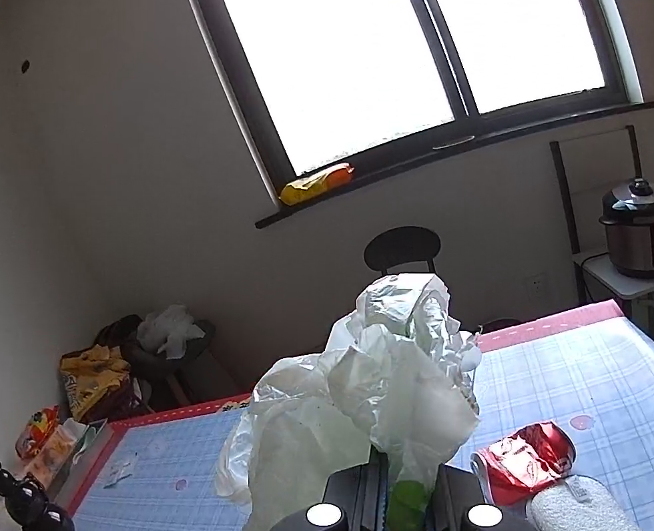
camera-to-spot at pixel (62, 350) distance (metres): 1.25
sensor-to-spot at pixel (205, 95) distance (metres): 1.30
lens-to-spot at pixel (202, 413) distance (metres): 0.79
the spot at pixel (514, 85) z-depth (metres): 1.32
